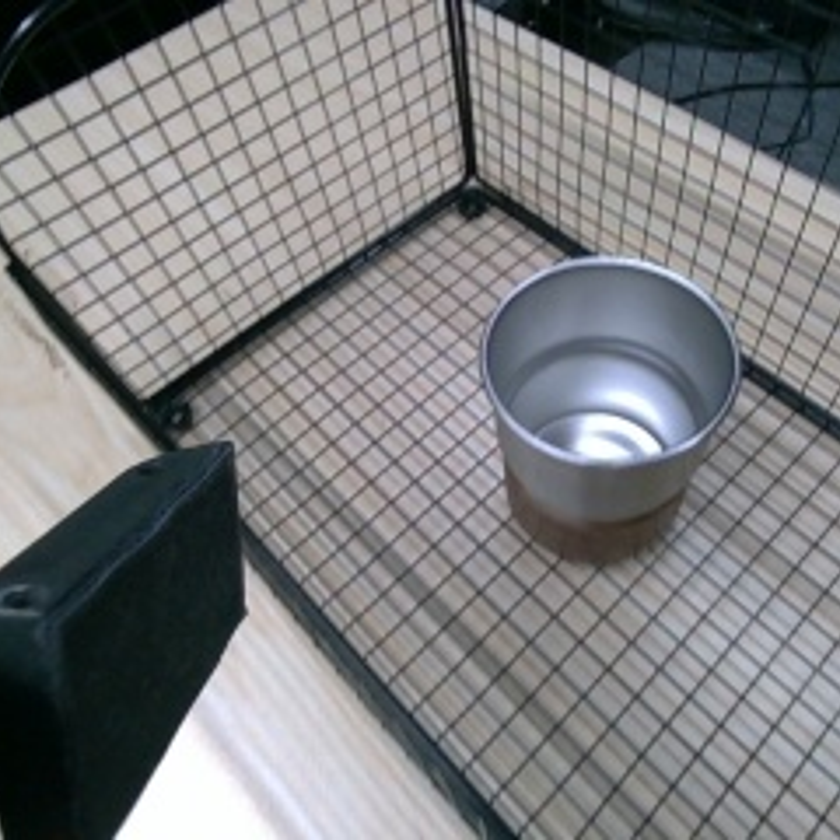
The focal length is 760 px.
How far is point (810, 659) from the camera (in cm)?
26.6
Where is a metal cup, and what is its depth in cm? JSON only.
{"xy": [610, 362], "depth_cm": 28.6}
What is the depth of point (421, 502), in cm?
30.8
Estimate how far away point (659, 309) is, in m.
0.26
